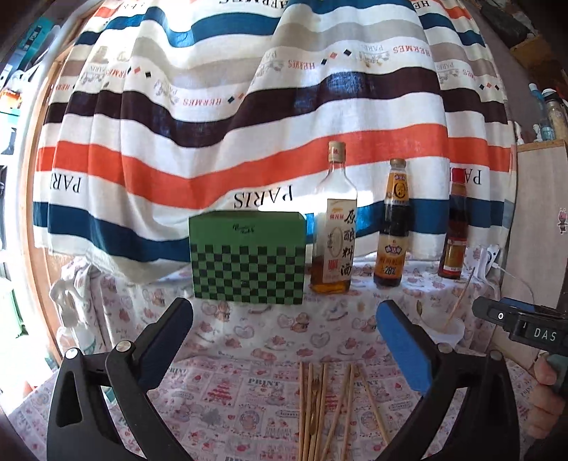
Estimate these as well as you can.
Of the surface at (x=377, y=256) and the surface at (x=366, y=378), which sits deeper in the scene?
the surface at (x=377, y=256)
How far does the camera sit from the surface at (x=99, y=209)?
11.9 inches
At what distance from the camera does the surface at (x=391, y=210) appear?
14.3 inches
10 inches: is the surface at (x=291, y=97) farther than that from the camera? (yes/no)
yes
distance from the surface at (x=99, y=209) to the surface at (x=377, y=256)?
21.7 inches
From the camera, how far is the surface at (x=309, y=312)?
13.6 inches
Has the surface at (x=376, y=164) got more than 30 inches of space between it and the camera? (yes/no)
no
